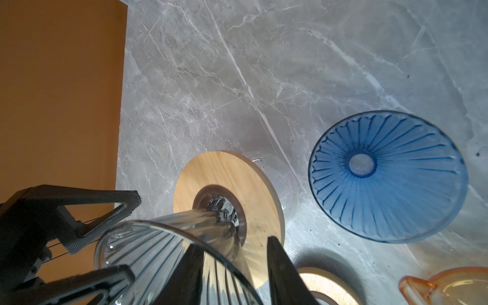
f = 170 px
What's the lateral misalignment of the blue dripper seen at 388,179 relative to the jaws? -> right by 15.1 cm
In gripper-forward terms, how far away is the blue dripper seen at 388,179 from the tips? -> 7.5 cm
